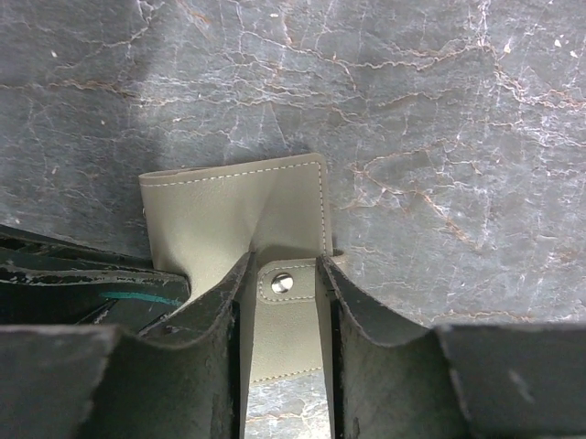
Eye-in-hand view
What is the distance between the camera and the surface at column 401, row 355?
1.7 inches
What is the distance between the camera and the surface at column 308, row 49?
5.9 inches
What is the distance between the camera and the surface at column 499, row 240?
7.5 inches
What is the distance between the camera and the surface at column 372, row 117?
6.4 inches
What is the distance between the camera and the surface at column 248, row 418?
7.7 inches
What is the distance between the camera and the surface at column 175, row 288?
5.8 inches
